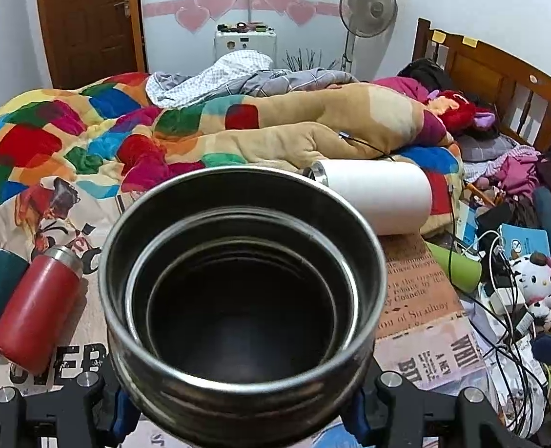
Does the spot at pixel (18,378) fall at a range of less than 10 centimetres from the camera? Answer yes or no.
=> no
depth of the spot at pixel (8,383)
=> 17.4 centimetres
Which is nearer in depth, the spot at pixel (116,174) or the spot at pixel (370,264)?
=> the spot at pixel (370,264)
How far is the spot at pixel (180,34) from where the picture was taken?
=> 165.5 centimetres
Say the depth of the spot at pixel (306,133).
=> 62.8 centimetres
